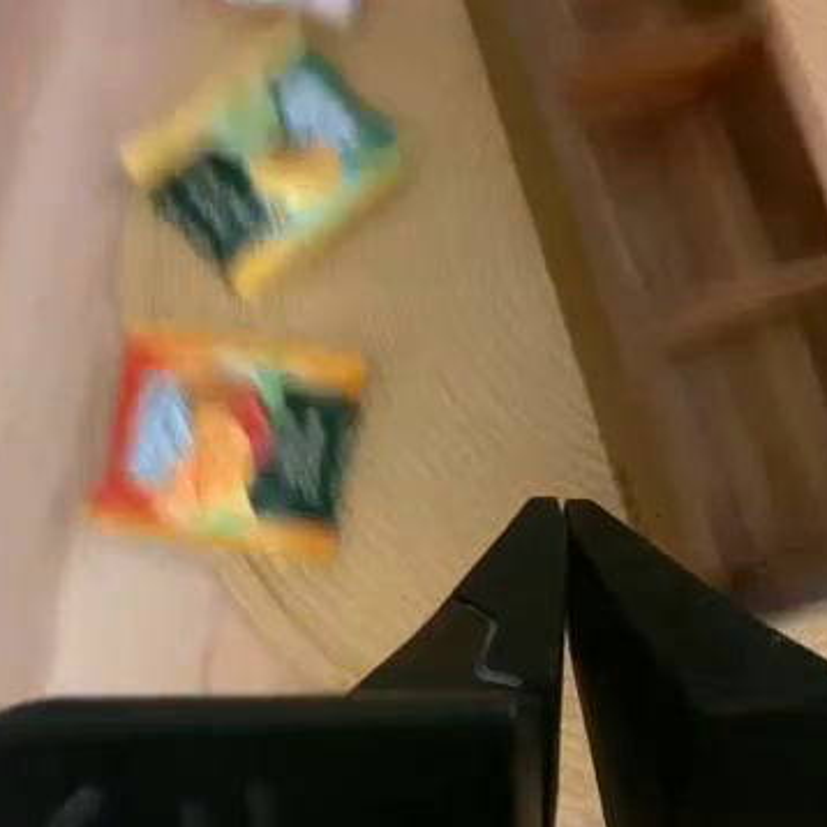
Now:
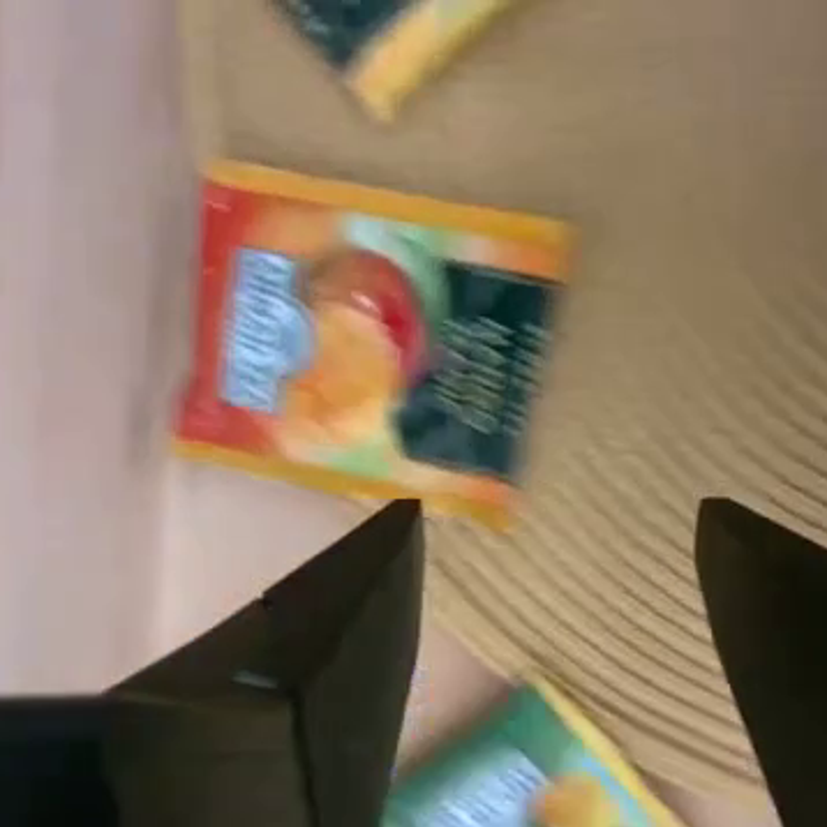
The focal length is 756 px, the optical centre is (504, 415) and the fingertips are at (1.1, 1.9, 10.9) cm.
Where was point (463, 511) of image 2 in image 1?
[293, 554]
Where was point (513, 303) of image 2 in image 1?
[329, 409]
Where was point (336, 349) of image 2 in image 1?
[209, 445]
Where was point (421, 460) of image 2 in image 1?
[265, 521]
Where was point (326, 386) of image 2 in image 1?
[201, 470]
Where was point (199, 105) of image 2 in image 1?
[133, 284]
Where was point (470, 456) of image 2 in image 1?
[299, 516]
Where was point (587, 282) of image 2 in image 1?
[380, 397]
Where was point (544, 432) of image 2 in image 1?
[354, 498]
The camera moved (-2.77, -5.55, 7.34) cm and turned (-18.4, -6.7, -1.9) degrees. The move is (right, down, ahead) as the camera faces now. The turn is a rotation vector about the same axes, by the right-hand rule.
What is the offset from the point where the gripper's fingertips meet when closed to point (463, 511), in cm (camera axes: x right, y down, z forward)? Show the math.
In image 1: (293, 554)
Lens distortion: small
Corrected for the turn = (293, 554) rotated by (18.4, 6.7, 1.9) degrees = (387, 303)
Shift in y = 303 - 511 = -208 px
Pixels from centre = 303 - 415 = -112 px
Depth = (focal length · move down - pixels from centre · move ahead) / shift = (756 · (-5.55) - (-112) · 7.34) / (-208) = (-4195.8 - (-822.08)) / (-208) = -3373.72 / (-208) = 16.2 cm
Right of the camera = (x - centre x) · depth / focal length = (463 - 504) · 16.2 / 756 = -0.9 cm
Down from the camera = (y - centre y) · depth / focal length = (511 - 415) · 16.2 / 756 = 2.1 cm
Offset = (right, down, depth) - fingertips = (-0.9, 2.1, 16.2) - (1.1, 1.9, 10.9) = (-2.0, 0.2, 5.3) cm
Between the fingers? no
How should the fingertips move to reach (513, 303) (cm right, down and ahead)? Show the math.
In image 1: (329, 409)
Lens distortion: small
Corrected for the turn = (329, 409) rotated by (18.4, 6.7, 1.9) degrees = (418, 155)
Shift in y = 155 - 303 = -148 px
Pixels from centre = 155 - 415 = -260 px
Depth = (focal length · move down - pixels from centre · move ahead) / shift = (756 · (-5.55) - (-260) · 7.34) / (-148) = (-4195.8 - (-1908.4)) / (-148) = -2287.4 / (-148) = 15.5 cm
Right of the camera = (x - centre x) · depth / focal length = (513 - 504) · 15.5 / 756 = 0.2 cm
Down from the camera = (y - centre y) · depth / focal length = (303 - 415) · 15.5 / 756 = -2.3 cm
Offset = (right, down, depth) - fingertips = (0.2, -2.3, 15.5) - (1.1, 1.9, 10.9) = (-0.9, -4.2, 4.6) cm
Between the fingers? no
